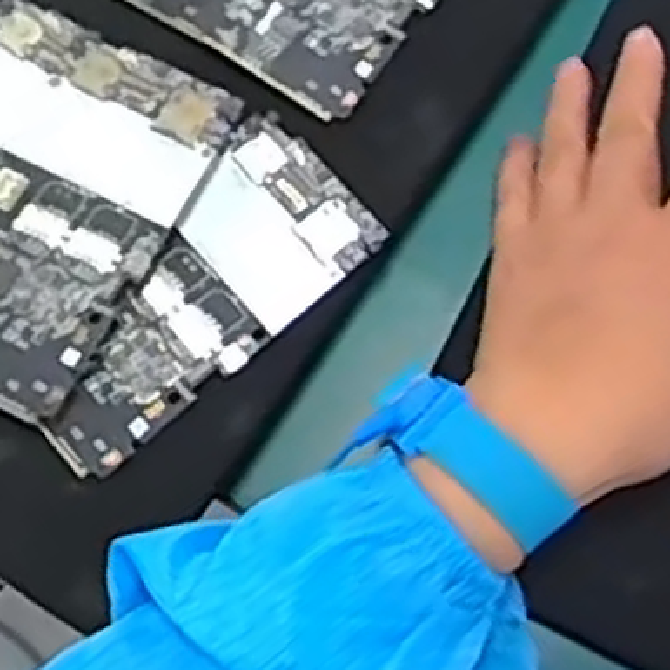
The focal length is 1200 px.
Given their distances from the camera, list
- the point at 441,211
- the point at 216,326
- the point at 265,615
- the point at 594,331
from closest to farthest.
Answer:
the point at 265,615
the point at 594,331
the point at 216,326
the point at 441,211

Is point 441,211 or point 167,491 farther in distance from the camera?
point 441,211

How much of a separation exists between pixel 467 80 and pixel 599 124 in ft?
0.18

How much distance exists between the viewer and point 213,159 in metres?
0.42

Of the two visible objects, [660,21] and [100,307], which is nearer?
[100,307]

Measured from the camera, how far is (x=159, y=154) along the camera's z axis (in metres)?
0.42

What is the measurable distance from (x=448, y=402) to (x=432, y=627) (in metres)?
0.07

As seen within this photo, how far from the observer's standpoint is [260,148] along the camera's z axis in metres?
0.43

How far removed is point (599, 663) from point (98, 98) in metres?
0.26

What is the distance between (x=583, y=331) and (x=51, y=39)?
8.71 inches

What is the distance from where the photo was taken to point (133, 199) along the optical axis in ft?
1.38

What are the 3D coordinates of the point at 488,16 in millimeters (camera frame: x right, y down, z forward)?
(58, -121, 451)

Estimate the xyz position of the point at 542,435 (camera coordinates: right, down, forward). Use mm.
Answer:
(63, 31, 363)

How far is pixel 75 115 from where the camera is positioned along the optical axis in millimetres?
430

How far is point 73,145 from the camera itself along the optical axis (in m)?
0.43

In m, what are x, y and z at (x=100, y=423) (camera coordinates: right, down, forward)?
(-0.078, 0.029, 0.409)

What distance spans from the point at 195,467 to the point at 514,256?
129 millimetres

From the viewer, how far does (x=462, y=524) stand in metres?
0.35

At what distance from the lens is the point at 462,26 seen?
1.471ft

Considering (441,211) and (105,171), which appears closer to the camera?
(105,171)

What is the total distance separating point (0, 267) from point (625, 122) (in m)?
0.22

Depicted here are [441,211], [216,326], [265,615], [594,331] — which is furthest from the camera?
[441,211]

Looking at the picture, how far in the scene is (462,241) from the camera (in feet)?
1.51
